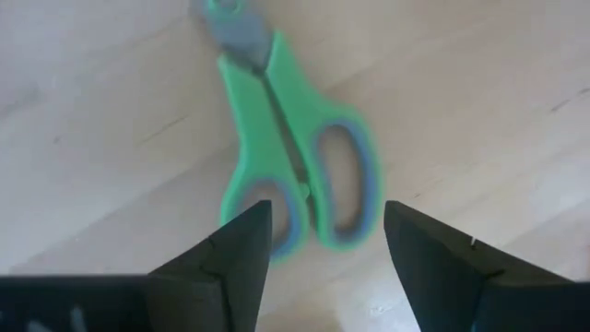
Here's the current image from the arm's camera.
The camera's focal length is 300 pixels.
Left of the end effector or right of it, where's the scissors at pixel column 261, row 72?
left
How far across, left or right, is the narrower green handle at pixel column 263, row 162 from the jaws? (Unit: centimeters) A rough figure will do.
left: 2 cm
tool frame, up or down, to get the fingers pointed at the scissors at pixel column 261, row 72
up
